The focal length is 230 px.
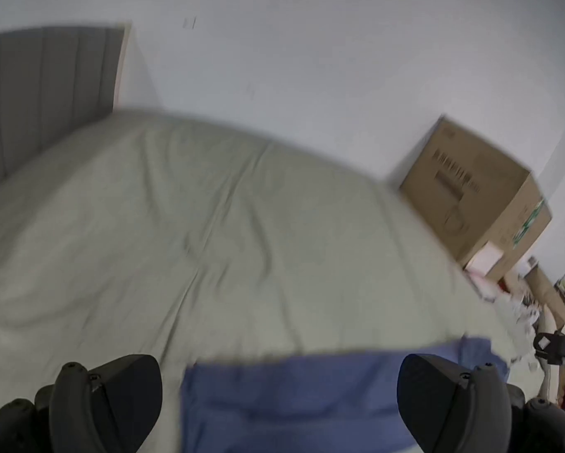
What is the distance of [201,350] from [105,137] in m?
0.644

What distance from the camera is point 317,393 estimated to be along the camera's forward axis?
24.5 cm

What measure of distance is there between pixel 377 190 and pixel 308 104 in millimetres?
485

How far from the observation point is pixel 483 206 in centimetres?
72.2

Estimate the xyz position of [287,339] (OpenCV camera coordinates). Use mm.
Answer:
(7, 153, 296)

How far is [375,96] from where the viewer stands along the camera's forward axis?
94.8 centimetres

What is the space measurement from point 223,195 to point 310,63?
2.472 feet

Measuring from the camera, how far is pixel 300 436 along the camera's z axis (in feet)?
0.639

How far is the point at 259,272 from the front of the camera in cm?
37.1

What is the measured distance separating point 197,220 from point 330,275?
0.268 m

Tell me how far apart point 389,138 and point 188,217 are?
1.087 metres

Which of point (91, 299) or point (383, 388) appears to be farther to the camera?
point (383, 388)

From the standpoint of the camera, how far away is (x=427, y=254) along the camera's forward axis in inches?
28.17

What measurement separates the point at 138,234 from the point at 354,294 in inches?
15.45

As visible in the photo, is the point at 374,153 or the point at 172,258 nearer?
the point at 172,258

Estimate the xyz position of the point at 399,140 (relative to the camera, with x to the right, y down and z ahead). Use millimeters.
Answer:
(607, -462, 1096)

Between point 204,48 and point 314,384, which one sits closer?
point 314,384

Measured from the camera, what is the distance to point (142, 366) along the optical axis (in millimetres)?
69

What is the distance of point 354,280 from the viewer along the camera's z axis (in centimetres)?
44.8

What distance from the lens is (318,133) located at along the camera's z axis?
41.50 inches

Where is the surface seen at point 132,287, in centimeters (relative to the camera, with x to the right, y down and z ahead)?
(-19.9, 7.6, 26.3)

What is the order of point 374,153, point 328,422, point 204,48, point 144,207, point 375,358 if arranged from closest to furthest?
point 328,422 → point 375,358 → point 144,207 → point 204,48 → point 374,153

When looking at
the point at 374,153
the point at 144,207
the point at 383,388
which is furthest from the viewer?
the point at 374,153
